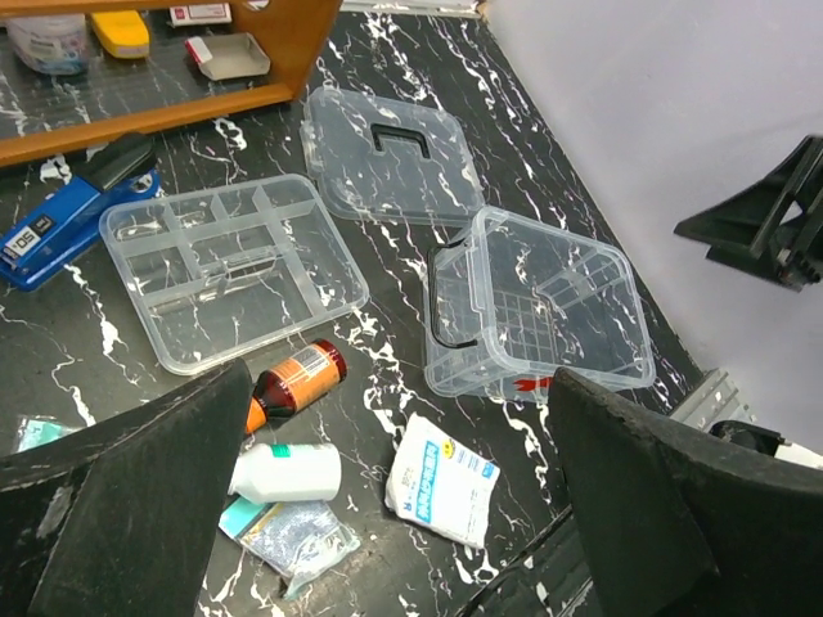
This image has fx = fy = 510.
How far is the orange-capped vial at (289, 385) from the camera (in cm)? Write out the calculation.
Actual size ≈ 4.1 cm
Opposite edges: (275, 366), (304, 407)
Apparent size = √((304 − 275)² + (407 − 366)²) = 50 px
Distance = focal length × actual size / apparent size = 510 × 4.1 / 50 = 41.8 cm
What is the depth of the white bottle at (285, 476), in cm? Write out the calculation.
Actual size ≈ 4.1 cm
Opposite edges: (285, 501), (286, 445)
Apparent size = √((286 − 285)² + (501 − 445)²) = 56 px
Distance = focal length × actual size / apparent size = 510 × 4.1 / 56 = 37.3 cm
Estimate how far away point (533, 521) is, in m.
0.524
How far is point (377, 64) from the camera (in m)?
0.686
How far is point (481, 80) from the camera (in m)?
0.794
